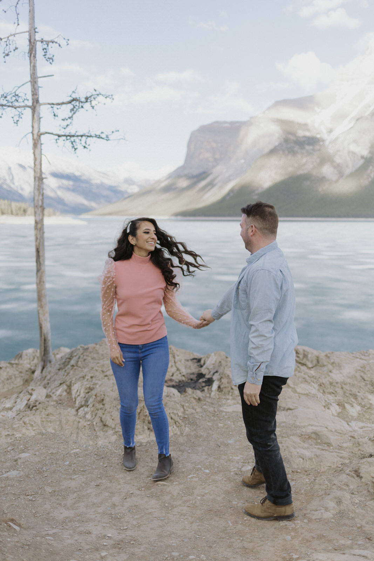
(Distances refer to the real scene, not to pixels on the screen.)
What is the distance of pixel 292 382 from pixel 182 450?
6.24 ft

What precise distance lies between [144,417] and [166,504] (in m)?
1.36

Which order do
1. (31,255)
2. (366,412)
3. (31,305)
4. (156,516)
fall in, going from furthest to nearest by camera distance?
(31,255) → (31,305) → (366,412) → (156,516)

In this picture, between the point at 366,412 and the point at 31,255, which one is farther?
the point at 31,255

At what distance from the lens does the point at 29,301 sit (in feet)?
58.2

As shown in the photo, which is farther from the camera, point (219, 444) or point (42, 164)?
point (42, 164)

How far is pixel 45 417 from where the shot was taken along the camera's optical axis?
4.56m

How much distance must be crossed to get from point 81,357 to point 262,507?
3.65 m

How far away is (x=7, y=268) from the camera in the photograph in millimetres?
26422

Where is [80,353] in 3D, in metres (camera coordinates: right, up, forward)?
(-1.48, -1.00, 6.00)

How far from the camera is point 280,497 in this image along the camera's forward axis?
2.69 metres

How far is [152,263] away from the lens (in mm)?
3287

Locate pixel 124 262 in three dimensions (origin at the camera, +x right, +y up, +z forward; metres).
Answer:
(-0.46, 0.14, 3.21)

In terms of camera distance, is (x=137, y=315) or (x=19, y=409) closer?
(x=137, y=315)

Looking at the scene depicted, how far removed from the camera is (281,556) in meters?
2.35

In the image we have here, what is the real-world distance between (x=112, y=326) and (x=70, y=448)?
1.50m

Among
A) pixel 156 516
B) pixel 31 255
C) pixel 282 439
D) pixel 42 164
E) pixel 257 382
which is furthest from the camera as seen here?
pixel 31 255

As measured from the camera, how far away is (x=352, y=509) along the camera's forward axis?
276 centimetres

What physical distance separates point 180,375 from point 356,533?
3430mm

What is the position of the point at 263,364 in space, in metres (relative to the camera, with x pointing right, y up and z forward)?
(0.41, -0.45, 2.36)

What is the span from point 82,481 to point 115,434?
32.2 inches

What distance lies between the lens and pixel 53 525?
2.83 m

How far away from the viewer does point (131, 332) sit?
317 centimetres
